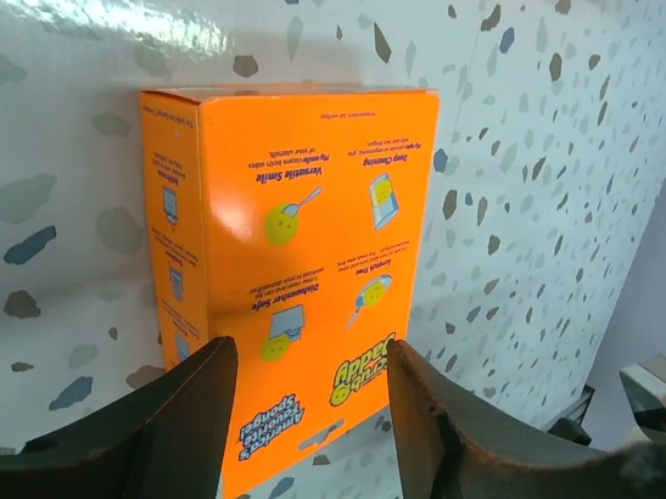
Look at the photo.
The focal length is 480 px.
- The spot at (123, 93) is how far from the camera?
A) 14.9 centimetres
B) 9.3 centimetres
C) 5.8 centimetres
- A) 14.9 centimetres
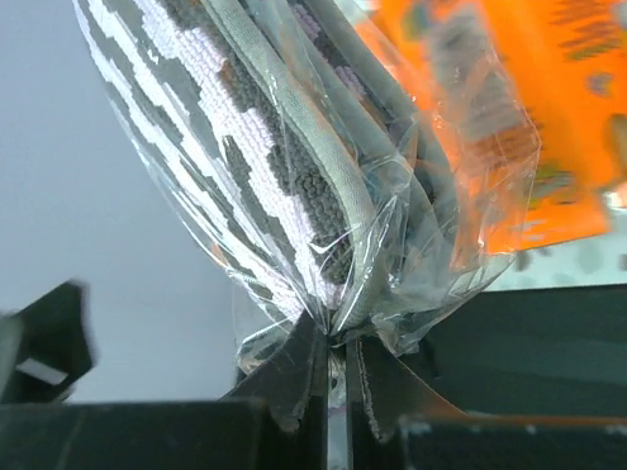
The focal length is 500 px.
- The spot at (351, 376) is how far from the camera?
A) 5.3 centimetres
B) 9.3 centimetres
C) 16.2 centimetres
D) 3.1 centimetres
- B) 9.3 centimetres
